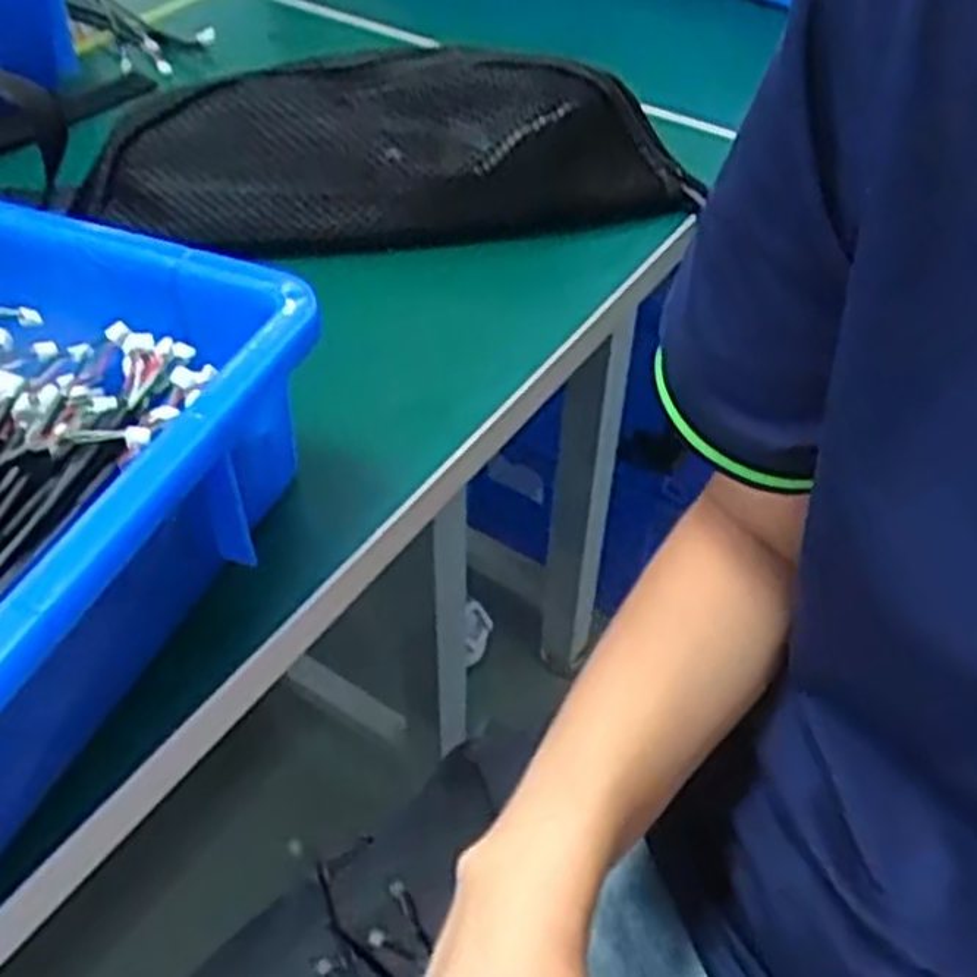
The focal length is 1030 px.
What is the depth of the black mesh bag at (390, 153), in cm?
48.1
